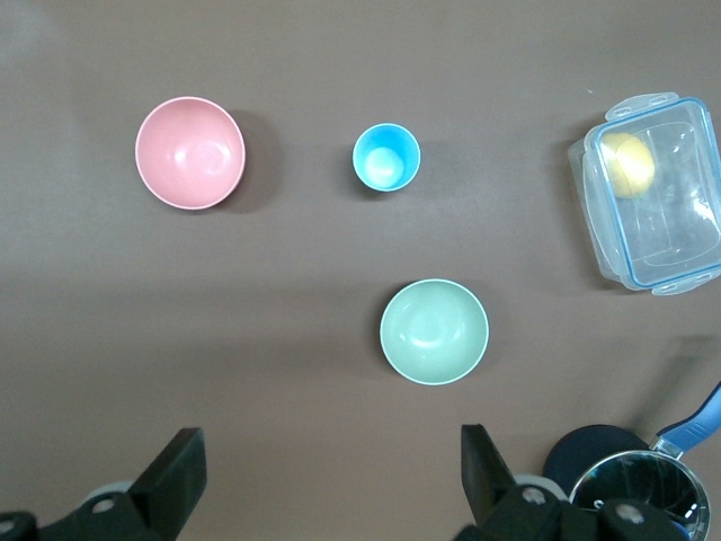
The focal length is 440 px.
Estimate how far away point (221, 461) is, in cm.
61.7
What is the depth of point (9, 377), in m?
0.611
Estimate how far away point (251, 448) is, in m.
0.614
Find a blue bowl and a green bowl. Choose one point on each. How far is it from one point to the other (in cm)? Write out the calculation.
Blue bowl: pixel (386, 152), depth ≈ 57.2 cm
Green bowl: pixel (434, 324), depth ≈ 59.1 cm
Difference in the image plane ≈ 23.6 cm
Depth difference = 59.1 − 57.2 = 1.9 cm
Distance = √(difference in the image plane² + depth difference²) = √(23.6² + 1.9²) = 23.7 cm
